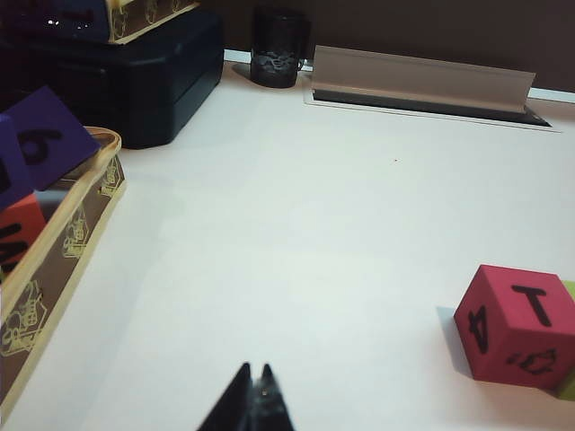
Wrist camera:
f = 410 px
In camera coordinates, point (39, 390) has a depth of 21 cm.
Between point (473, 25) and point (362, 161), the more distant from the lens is point (473, 25).
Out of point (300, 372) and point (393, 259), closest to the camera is point (300, 372).
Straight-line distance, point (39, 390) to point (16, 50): 32 cm.
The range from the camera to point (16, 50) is 37 cm.
